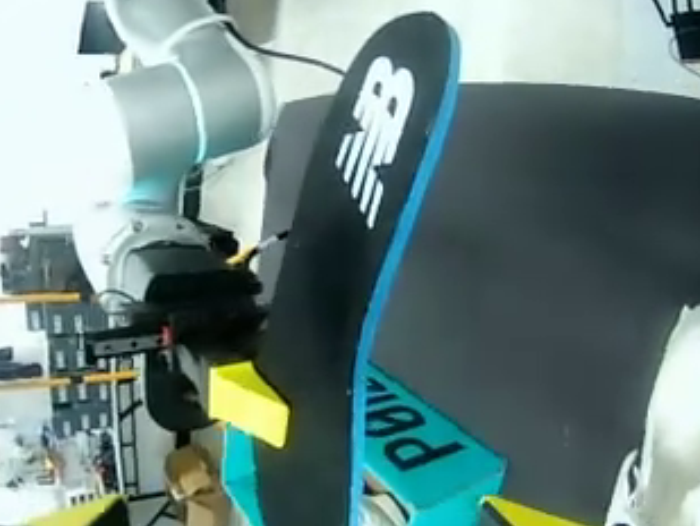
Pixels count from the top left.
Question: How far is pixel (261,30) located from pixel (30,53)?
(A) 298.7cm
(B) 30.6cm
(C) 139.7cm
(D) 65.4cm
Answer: C

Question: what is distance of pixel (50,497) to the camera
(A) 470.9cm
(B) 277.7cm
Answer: B

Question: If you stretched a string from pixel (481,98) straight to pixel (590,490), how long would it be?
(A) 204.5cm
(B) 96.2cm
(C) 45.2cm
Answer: C

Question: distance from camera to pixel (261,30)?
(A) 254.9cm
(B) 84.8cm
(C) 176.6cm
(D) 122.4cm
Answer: A

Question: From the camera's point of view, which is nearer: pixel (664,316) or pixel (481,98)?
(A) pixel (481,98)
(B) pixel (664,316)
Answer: B

